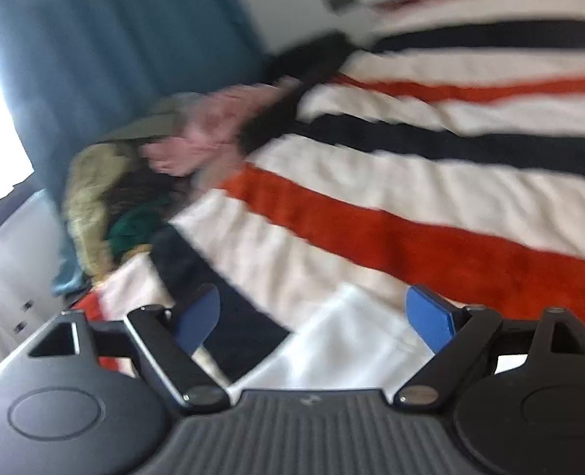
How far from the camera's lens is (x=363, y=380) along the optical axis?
0.270m

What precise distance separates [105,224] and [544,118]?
1341 mm

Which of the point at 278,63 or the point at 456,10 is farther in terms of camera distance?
the point at 278,63

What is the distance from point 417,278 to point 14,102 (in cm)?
174.0

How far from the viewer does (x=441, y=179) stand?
0.426 meters

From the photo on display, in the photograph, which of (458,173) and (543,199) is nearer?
(543,199)

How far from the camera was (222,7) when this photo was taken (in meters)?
1.675

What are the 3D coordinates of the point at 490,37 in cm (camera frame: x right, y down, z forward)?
(40.1, -40.0, 58.4)

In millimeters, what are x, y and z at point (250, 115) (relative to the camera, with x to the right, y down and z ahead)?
(-162, -453, 1310)

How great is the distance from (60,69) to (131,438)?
1.812m

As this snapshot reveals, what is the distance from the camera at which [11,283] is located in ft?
4.427

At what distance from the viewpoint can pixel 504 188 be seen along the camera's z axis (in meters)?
0.349

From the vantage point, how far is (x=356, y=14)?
129.5 cm

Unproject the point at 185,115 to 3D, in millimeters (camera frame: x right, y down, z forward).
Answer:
(-452, -501, 1427)

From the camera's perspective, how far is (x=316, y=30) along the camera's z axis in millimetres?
1529

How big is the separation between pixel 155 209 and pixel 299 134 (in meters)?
0.747

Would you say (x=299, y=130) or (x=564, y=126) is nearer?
(x=564, y=126)

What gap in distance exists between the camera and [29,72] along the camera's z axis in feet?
4.002

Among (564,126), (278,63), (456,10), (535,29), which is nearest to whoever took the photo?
(564,126)

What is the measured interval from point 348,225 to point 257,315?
6.27 inches

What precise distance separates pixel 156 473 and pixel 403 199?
17.05 inches

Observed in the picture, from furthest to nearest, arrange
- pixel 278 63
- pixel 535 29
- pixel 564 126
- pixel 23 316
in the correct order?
pixel 278 63, pixel 23 316, pixel 535 29, pixel 564 126

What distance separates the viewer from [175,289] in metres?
0.531
